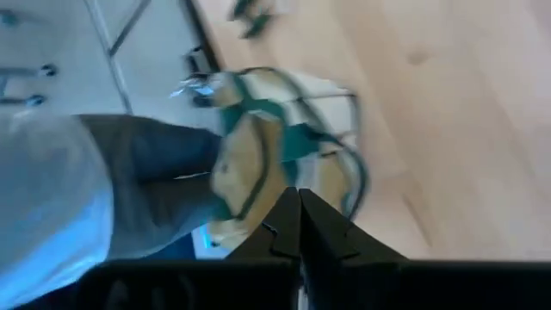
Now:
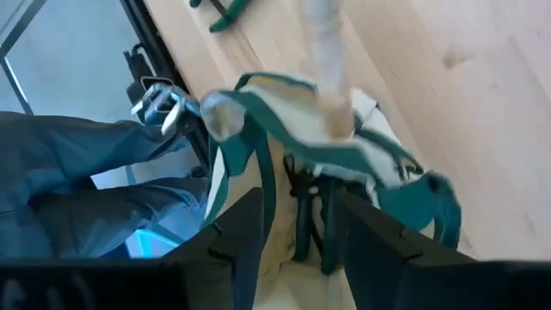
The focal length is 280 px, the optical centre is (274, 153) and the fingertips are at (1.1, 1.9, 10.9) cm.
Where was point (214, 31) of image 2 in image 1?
[246, 37]
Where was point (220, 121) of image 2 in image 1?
[224, 96]
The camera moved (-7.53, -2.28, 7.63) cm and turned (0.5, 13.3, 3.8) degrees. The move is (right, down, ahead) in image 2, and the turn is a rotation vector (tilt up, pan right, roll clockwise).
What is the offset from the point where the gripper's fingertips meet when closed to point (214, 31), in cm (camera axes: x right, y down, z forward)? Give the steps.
Match in image 1: (246, 37)
Lens distortion: small
With the camera's turn undone = (246, 37) rotated by (-0.5, -13.3, -3.8) degrees = (170, 38)
Shift in x = 170 - 214 = -44 px
Pixels from centre = 170 - 274 = -104 px
Depth = (focal length * move right - pixels from centre * move ahead) / shift = (280 * (-7.53) - (-104) * 7.63) / (-44) = (-2108.4 - (-793.52)) / (-44) = -1314.88 / (-44) = 29.9 cm
Right of the camera = (x - centre x) * depth / focal length = (214 - 274) * 29.9 / 280 = -6.4 cm
Down from the camera = (y - centre y) * depth / focal length = (31 - 153) * 29.9 / 280 = -13.0 cm
From the fingertips = (right, down, depth) - fingertips = (-6.4, -13.0, 29.9) - (1.1, 1.9, 10.9) = (-7.5, -14.9, 19.0) cm
If I closed now, would that point be between the fingertips? no
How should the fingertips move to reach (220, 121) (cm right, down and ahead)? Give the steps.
Match in image 1: (224, 96)
Lens distortion: small
With the camera's turn undone = (224, 96) rotated by (-0.5, -13.3, -3.8) degrees = (149, 100)
Shift in x = 149 - 220 = -71 px
Pixels from centre = 149 - 274 = -125 px
Depth = (focal length * move right - pixels from centre * move ahead) / shift = (280 * (-7.53) - (-125) * 7.63) / (-71) = (-2108.4 - (-953.75)) / (-71) = -1154.65 / (-71) = 16.3 cm
Right of the camera = (x - centre x) * depth / focal length = (220 - 274) * 16.3 / 280 = -3.1 cm
Down from the camera = (y - centre y) * depth / focal length = (121 - 153) * 16.3 / 280 = -1.9 cm
From the fingertips = (right, down, depth) - fingertips = (-3.1, -1.9, 16.3) - (1.1, 1.9, 10.9) = (-4.2, -3.8, 5.4) cm
If I closed now, would that point be between the fingertips? no
